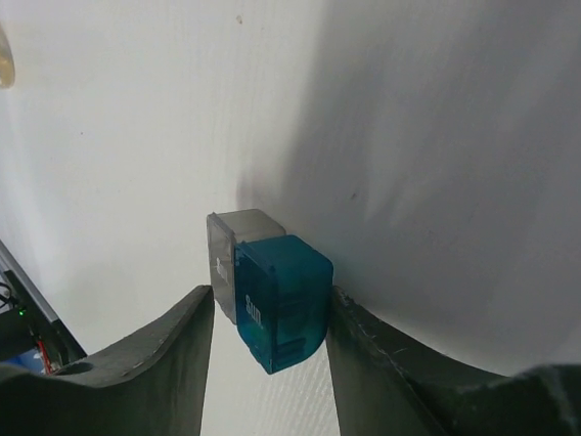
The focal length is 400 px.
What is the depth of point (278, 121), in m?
0.14
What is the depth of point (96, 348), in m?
0.41
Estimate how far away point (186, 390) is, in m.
0.10
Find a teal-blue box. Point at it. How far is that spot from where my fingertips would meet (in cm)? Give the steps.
Where the fingertips would meet: at (268, 293), depth ~ 14.9 cm
Teal-blue box: at (283, 278), depth ~ 12.3 cm
Ahead = object depth - fingertip depth = 12.3 - 14.9 = -2.6 cm
Right of the fingertips ~ 0.5 cm
Down from the fingertips ~ -0.7 cm
Straight-line distance = sqrt(ahead**2 + right**2 + down**2) = sqrt((-2.6)**2 + 0.5**2 + (-0.7)**2) = 2.7 cm
